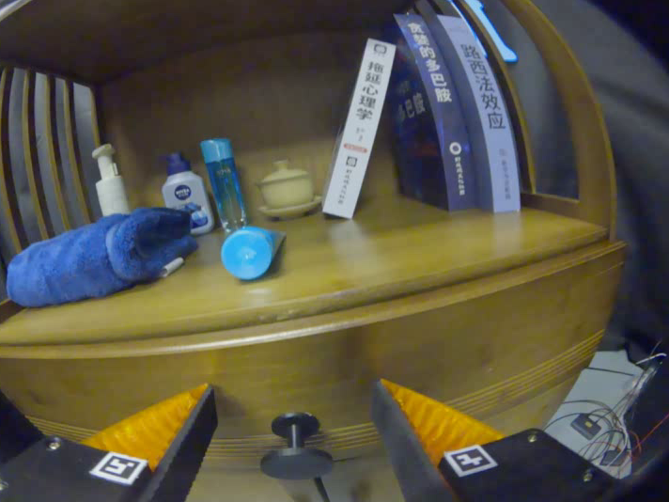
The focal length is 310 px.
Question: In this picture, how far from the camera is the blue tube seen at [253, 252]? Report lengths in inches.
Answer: about 7.1 inches

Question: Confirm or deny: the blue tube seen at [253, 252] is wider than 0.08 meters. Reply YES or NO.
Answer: NO

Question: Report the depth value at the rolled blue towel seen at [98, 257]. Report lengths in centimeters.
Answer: about 19.5 centimeters

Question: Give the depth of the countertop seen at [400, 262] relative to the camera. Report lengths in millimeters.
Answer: about 176 millimeters

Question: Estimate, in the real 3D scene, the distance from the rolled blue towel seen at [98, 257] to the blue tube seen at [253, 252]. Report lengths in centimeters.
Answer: about 12.3 centimeters

